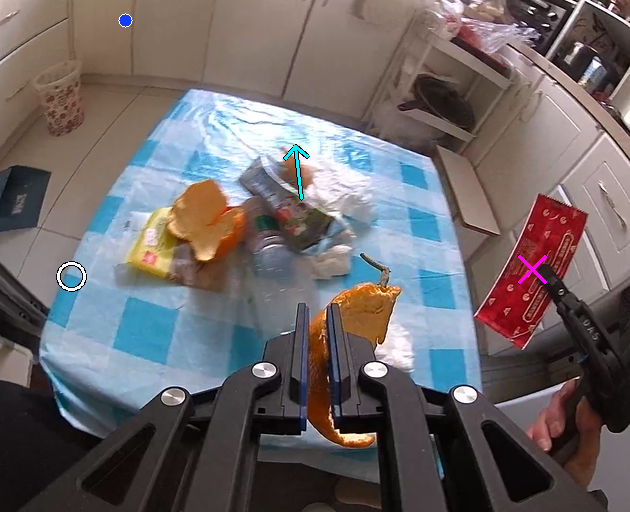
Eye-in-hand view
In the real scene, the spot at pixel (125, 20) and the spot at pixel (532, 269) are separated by 58.3 in, point to point.
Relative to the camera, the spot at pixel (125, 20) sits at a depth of 28.1 in.
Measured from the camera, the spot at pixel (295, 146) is 17.2 in away.
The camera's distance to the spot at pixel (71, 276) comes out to 8.9 in.
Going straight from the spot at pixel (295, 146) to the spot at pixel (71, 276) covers 14.3 in.
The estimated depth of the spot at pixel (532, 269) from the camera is 9.4 in.
